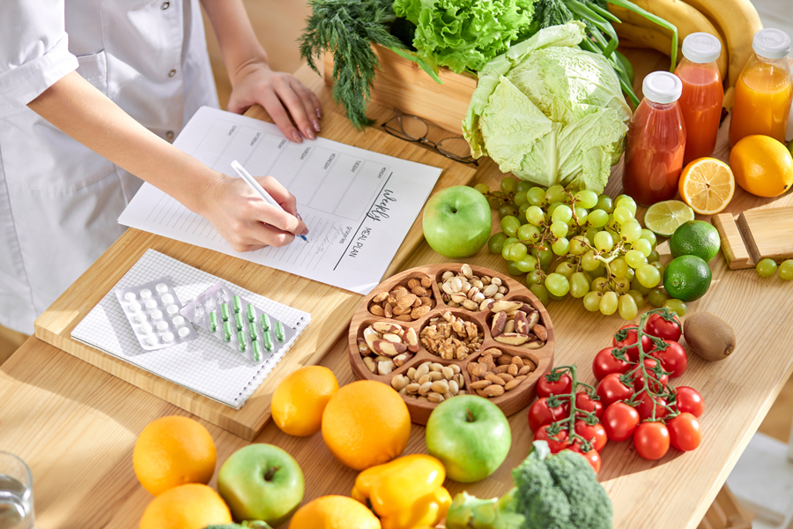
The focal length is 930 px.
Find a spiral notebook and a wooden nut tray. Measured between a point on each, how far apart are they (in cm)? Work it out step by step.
Spiral notebook: pixel (189, 355), depth ≈ 93.2 cm
Wooden nut tray: pixel (482, 323), depth ≈ 92.1 cm
Offset in the image plane ≈ 29.5 cm
Depth offset = 93.2 - 92.1 = 1.1 cm
Total distance = √(offset in the image plane² + depth offset²) = √(29.5² + 1.1²) = 29.5 cm
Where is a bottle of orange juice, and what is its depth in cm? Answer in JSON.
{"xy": [700, 94], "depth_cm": 99.6}
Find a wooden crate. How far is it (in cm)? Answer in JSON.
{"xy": [418, 90], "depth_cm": 111.9}
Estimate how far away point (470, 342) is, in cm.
91.2
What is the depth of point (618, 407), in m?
0.851
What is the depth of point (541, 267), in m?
0.978
